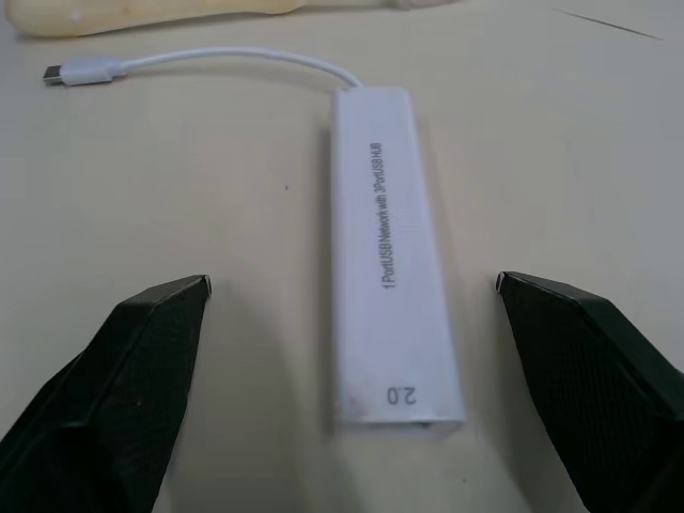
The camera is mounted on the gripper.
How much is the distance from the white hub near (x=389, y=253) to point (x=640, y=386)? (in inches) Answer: 2.0 in
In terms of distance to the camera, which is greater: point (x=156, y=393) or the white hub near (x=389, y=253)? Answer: the white hub near (x=389, y=253)
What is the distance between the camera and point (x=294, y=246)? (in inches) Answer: 4.5 in
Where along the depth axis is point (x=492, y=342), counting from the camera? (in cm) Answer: 10.1 cm
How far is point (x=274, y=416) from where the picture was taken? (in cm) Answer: 9.1 cm
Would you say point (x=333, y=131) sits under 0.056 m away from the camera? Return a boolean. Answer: false
